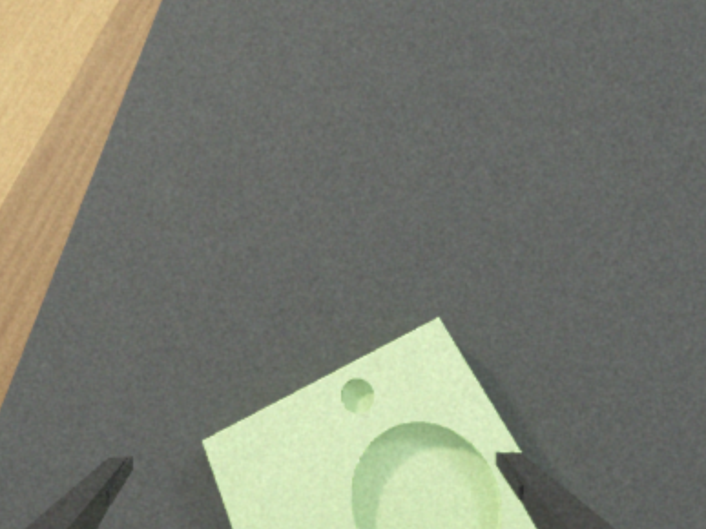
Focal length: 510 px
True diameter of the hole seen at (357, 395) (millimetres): 12 millimeters
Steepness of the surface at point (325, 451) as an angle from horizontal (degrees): 0 degrees
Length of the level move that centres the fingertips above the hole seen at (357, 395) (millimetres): 23 millimeters
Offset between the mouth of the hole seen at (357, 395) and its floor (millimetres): 4 millimeters
